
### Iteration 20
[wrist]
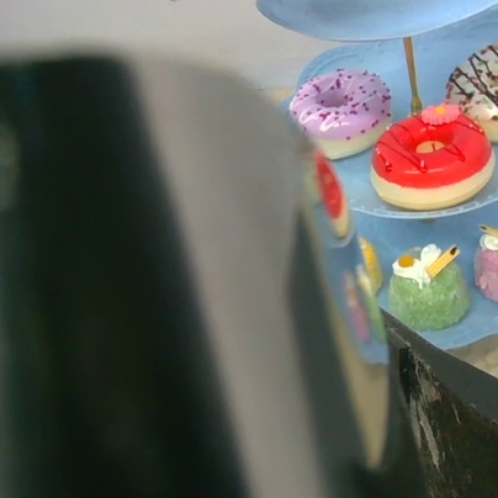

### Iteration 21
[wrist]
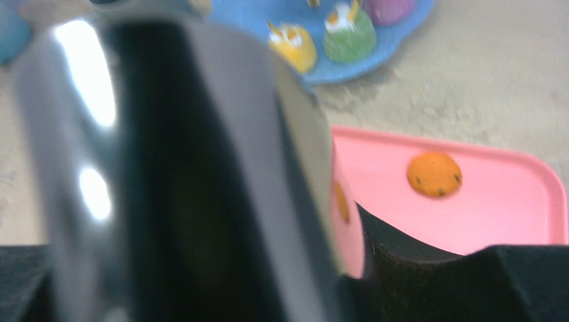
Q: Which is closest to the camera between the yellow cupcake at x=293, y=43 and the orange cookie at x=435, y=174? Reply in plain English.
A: For the yellow cupcake at x=293, y=43 versus the orange cookie at x=435, y=174, closer to the camera is the orange cookie.
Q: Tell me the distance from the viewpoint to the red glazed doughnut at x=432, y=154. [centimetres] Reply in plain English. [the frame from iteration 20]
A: The camera depth at the red glazed doughnut at x=432, y=154 is 29.2 centimetres.
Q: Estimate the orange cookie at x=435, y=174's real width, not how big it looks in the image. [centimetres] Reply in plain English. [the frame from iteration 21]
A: Measured across, the orange cookie at x=435, y=174 comes to 4.4 centimetres.
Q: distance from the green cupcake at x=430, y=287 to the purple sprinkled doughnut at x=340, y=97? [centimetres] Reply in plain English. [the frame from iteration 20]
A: Taking depth into account, the green cupcake at x=430, y=287 and the purple sprinkled doughnut at x=340, y=97 are 13.8 centimetres apart.
